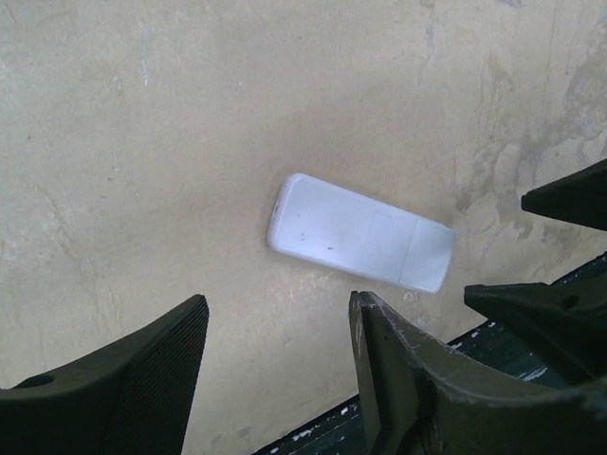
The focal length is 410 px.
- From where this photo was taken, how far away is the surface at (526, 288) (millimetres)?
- Approximately 204 millimetres.
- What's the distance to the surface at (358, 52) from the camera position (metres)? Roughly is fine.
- I'd estimate 0.29 metres.
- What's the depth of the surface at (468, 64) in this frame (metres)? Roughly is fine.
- The camera is 0.32 metres from the surface at (468, 64).
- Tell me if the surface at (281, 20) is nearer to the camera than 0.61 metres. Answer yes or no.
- Yes
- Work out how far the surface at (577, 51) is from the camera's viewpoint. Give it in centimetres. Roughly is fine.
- The depth is 35 centimetres.
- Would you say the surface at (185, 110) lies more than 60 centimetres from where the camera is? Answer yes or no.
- No
